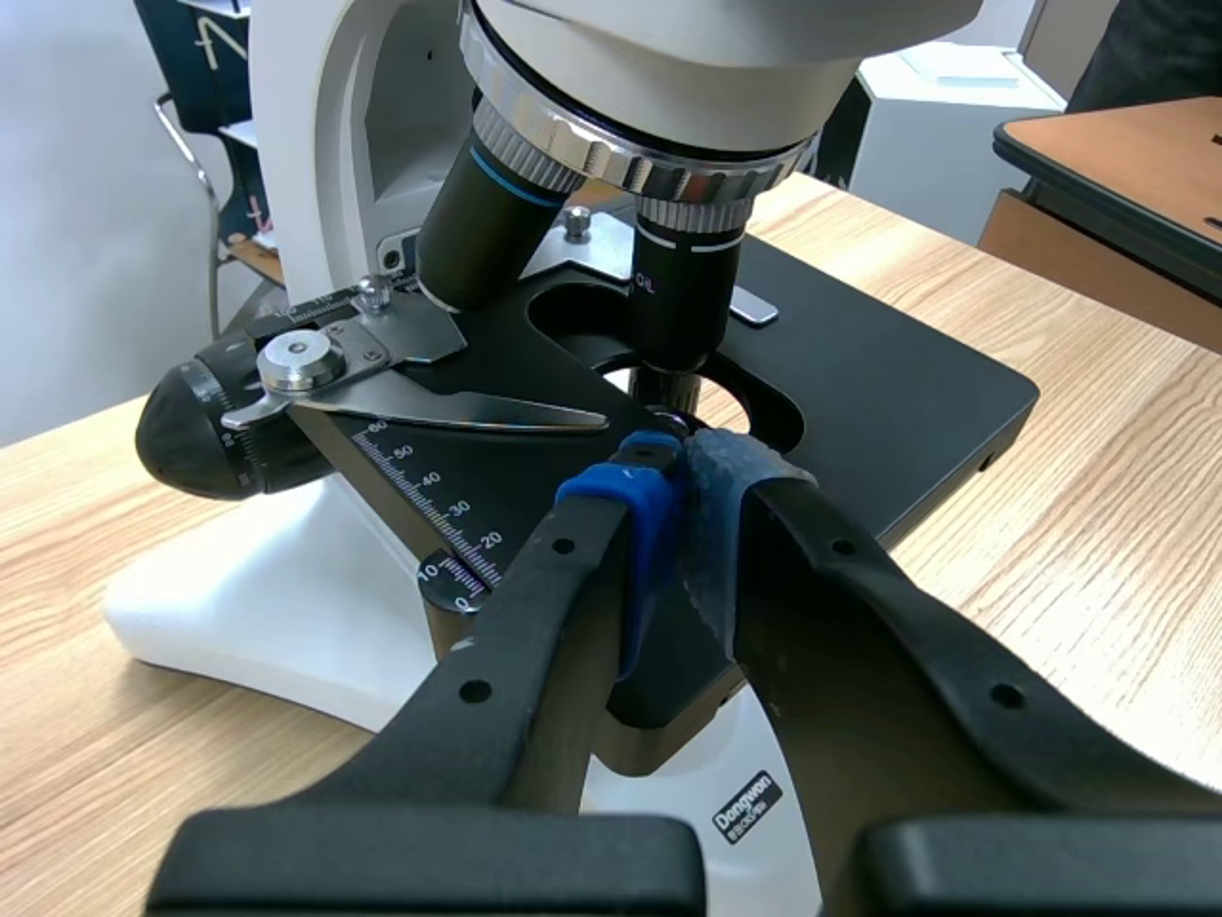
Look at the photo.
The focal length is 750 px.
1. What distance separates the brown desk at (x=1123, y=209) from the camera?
0.767 meters
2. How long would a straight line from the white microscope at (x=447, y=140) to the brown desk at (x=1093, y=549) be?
0.375 meters
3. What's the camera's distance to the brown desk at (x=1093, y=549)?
0.395 meters
